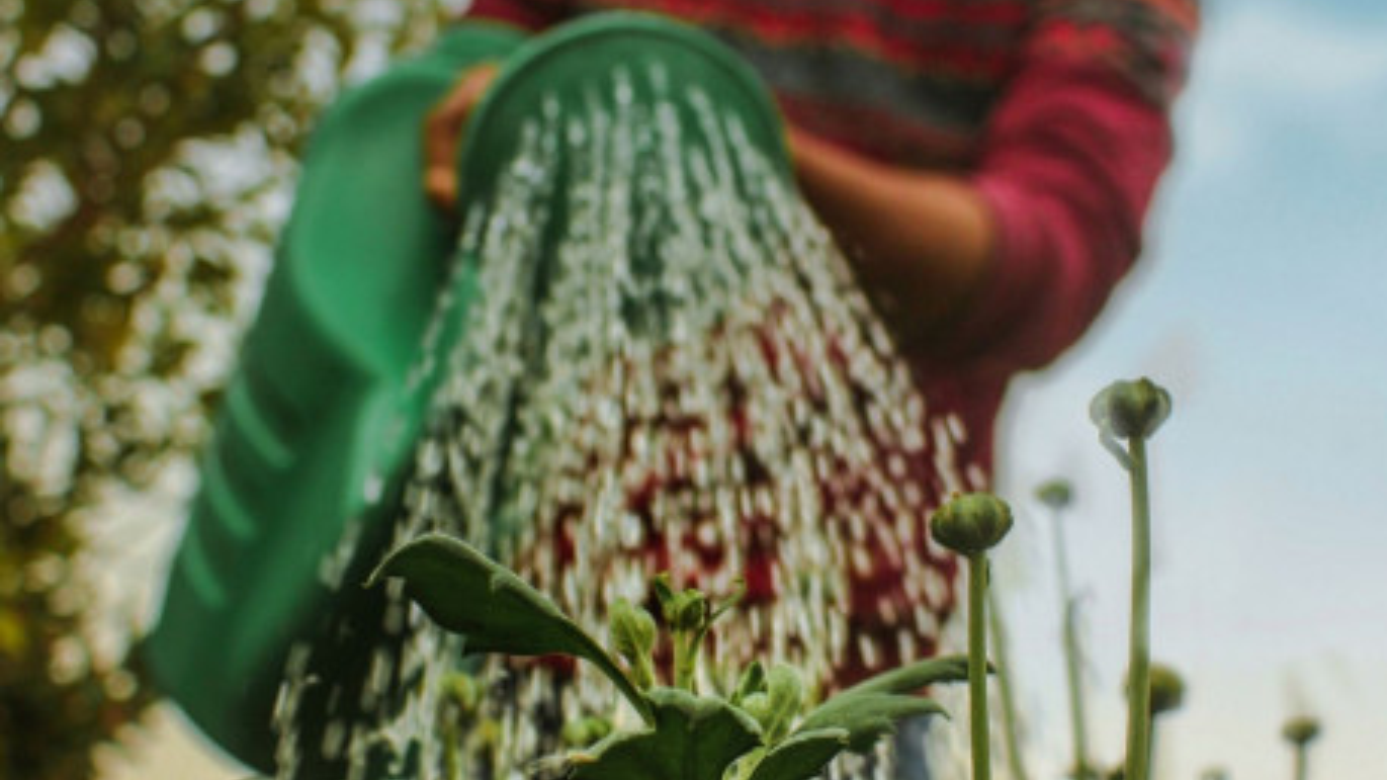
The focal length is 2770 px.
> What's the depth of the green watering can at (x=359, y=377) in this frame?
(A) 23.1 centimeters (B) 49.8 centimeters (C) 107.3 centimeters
(C)
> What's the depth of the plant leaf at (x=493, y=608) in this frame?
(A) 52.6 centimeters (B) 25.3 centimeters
(A)
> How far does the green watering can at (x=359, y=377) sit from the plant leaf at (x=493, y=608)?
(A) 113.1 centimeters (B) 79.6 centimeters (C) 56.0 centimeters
(C)
